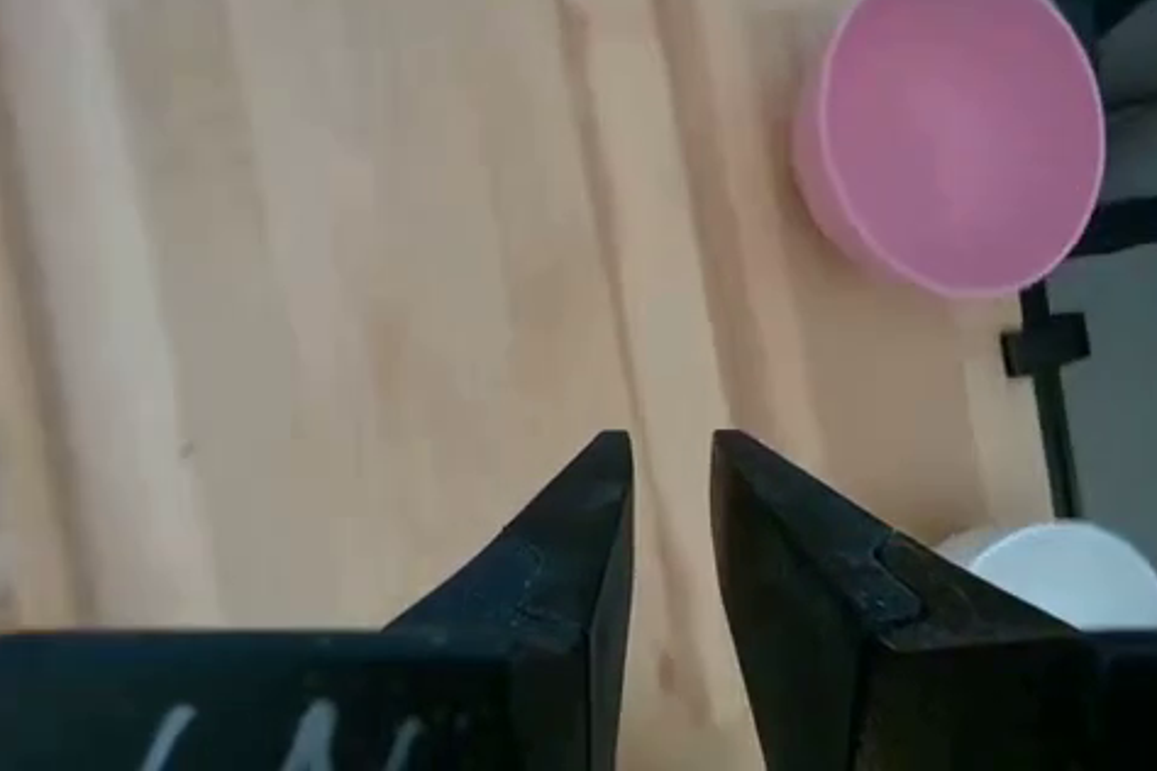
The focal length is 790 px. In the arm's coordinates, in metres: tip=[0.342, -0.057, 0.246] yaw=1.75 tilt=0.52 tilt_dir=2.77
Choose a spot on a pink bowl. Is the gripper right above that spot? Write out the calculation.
Pink bowl: pixel (950, 125)
Spot straight below the gripper: (471, 430)
Offset right in the picture ≈ 0.252 m
Offset up in the picture ≈ 0.163 m
Picture right, in the arm's axes = (cos(yaw), sin(yaw)) = (cos(1.75), sin(1.75)) = (-0.178, 0.984)
Picture up, in the arm's axes = (-sin(yaw), cos(yaw)) = (-0.984, -0.178)
Move = offset right × picture right + offset up × picture up = 0.252 × (-0.178, 0.984) + 0.163 × (-0.984, -0.178) = (-0.205, 0.219) m
Target = tip + move = (0.342, -0.057) + (-0.205, 0.219) = (0.137, 0.162) m
Length of the move = √((-0.205)² + 0.219²) = 0.300 m
Lined up (within 0.02 m)? 0.300 ≥ 0.02, so no
